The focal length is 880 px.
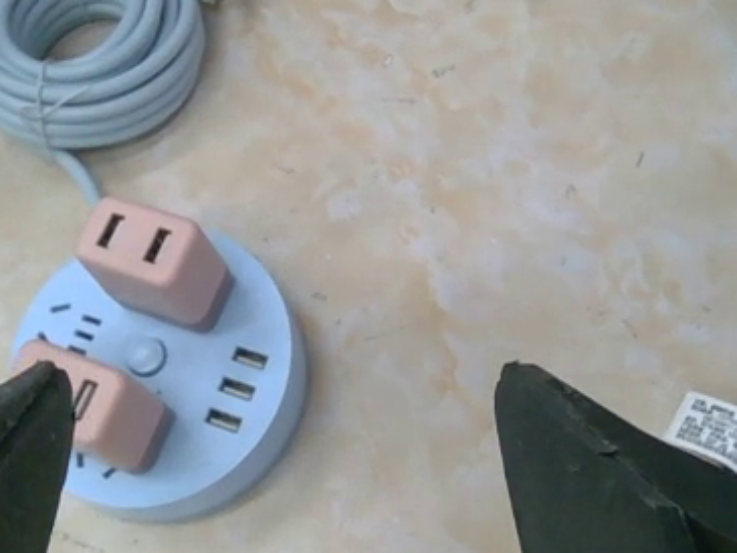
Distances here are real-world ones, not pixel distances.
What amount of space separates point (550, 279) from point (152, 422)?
0.517 feet

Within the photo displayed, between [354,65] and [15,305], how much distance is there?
180 millimetres

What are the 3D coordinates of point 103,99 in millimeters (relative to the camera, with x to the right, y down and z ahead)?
(-111, -74, 357)

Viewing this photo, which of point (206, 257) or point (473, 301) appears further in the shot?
point (473, 301)

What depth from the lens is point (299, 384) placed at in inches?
12.55

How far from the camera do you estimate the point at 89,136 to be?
0.364 metres

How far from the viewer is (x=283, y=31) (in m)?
0.400

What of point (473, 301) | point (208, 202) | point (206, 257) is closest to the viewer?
point (206, 257)

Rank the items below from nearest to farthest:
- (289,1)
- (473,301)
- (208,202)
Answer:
(473,301) < (208,202) < (289,1)

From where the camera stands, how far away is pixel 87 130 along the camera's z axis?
0.361 meters

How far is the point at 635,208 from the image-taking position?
1.139 feet

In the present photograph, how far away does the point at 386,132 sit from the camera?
372 mm

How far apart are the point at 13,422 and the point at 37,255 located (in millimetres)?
270

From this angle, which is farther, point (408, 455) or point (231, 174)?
point (231, 174)

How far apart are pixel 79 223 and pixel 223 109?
0.264 ft

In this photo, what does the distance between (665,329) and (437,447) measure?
0.094m

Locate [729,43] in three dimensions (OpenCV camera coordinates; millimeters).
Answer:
(151, -98, 373)

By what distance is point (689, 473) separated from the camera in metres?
0.098

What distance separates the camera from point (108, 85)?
353 mm

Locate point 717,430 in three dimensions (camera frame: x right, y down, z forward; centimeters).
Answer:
(11.6, 5.1, 29.9)

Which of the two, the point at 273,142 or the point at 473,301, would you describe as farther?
the point at 273,142

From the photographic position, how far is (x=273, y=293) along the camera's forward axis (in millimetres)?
316

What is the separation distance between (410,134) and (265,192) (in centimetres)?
6.6
